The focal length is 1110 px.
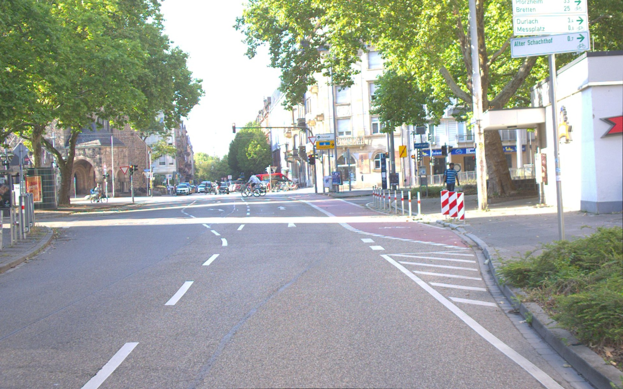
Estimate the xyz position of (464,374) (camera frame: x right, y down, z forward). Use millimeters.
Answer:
(1209, 1423, 8667)

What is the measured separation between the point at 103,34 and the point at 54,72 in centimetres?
601

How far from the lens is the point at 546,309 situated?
11715mm

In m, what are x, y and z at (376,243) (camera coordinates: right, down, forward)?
(1.57, 1.22, 25.83)

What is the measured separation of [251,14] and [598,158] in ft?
67.3

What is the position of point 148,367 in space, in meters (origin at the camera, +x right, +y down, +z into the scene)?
(-1.32, 1.44, 9.15)

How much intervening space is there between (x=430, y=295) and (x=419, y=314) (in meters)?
1.88

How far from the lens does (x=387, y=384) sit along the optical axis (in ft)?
27.2

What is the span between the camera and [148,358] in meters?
9.55

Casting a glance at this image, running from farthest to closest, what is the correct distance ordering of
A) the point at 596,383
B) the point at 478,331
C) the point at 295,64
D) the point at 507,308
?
the point at 295,64, the point at 507,308, the point at 478,331, the point at 596,383

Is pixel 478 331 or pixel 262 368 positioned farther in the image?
pixel 478 331

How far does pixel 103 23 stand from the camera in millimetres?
65353

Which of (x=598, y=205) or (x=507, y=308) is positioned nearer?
(x=507, y=308)

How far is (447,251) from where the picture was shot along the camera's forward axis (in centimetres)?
2256

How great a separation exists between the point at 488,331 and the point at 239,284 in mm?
5715

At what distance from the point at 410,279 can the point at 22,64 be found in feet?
163

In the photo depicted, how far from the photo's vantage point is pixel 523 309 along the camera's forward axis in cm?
1253

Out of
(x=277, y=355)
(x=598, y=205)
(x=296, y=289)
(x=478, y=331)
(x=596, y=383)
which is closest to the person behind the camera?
(x=596, y=383)

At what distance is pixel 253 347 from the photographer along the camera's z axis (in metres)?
10.1

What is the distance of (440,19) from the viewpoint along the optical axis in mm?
37494

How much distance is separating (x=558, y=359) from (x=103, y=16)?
192 feet

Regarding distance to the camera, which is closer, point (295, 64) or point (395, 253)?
point (395, 253)

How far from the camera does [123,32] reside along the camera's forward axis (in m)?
78.7
